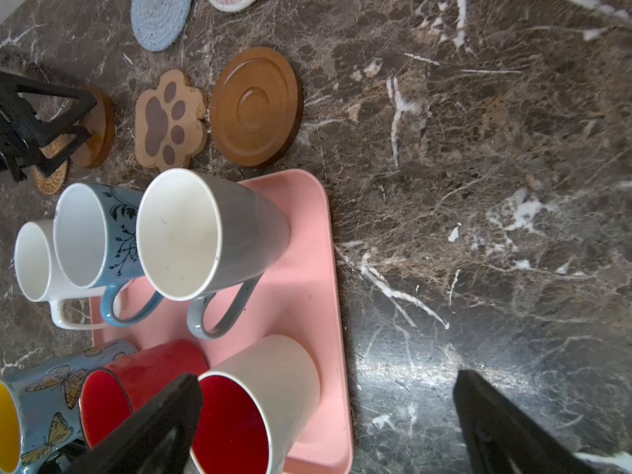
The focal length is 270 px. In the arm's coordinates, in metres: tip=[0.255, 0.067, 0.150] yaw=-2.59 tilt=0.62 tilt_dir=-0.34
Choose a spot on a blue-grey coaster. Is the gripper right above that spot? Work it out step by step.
Blue-grey coaster: at (158, 17)
Where the gripper would land: (393, 299)
Offset right in the picture ≈ -0.277 m
Offset up in the picture ≈ 0.300 m
Picture right, in the arm's axes = (cos(yaw), sin(yaw)) = (cos(-2.59), sin(-2.59)) = (-0.852, -0.524)
Picture up, in the arm's axes = (-sin(yaw), cos(yaw)) = (0.524, -0.852)
Move = offset right × picture right + offset up × picture up = -0.277 × (-0.852, -0.524) + 0.300 × (0.524, -0.852) = (0.393, -0.110) m
New position = tip + move = (0.255, 0.067) + (0.393, -0.110) = (0.648, -0.043) m
Length of the move = √(0.393² + (-0.110)²) = 0.408 m
Lined up (within 0.02 m)? 0.408 ≥ 0.02, so no
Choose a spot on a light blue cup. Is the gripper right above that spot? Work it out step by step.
Light blue cup: at (103, 269)
Where the gripper would land: (393, 299)
Offset right in the picture ≈ -0.204 m
Offset up in the picture ≈ 0.028 m
Picture right, in the arm's axes = (cos(yaw), sin(yaw)) = (cos(-2.59), sin(-2.59)) = (-0.852, -0.524)
Picture up, in the arm's axes = (-sin(yaw), cos(yaw)) = (0.524, -0.852)
Move = offset right × picture right + offset up × picture up = -0.204 × (-0.852, -0.524) + 0.028 × (0.524, -0.852) = (0.188, 0.083) m
New position = tip + move = (0.255, 0.067) + (0.188, 0.083) = (0.443, 0.150) m
Length of the move = √(0.188² + 0.083²) = 0.206 m
Lined up (within 0.02 m)? 0.206 ≥ 0.02, so no
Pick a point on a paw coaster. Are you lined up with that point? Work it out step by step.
Paw coaster: at (171, 107)
Where the gripper would land: (393, 299)
Offset right in the picture ≈ -0.257 m
Offset up in the picture ≈ 0.195 m
Picture right, in the arm's axes = (cos(yaw), sin(yaw)) = (cos(-2.59), sin(-2.59)) = (-0.852, -0.524)
Picture up, in the arm's axes = (-sin(yaw), cos(yaw)) = (0.524, -0.852)
Move = offset right × picture right + offset up × picture up = -0.257 × (-0.852, -0.524) + 0.195 × (0.524, -0.852) = (0.321, -0.031) m
New position = tip + move = (0.255, 0.067) + (0.321, -0.031) = (0.576, 0.036) m
Length of the move = √(0.321² + (-0.031)²) = 0.322 m
Lined up (within 0.02 m)? 0.322 ≥ 0.02, so no
